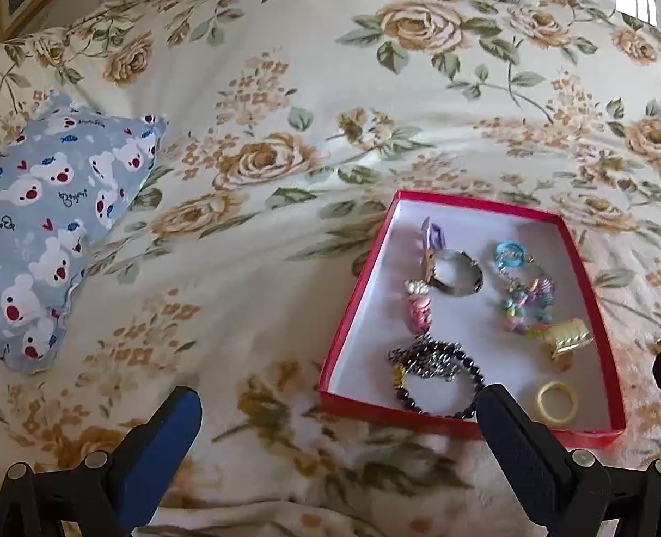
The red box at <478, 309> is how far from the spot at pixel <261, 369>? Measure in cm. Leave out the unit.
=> 20.7
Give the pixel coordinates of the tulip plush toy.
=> No tulip plush toy visible.
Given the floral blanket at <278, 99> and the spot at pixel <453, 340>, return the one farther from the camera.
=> floral blanket at <278, 99>
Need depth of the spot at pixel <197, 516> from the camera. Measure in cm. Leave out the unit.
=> 18.9
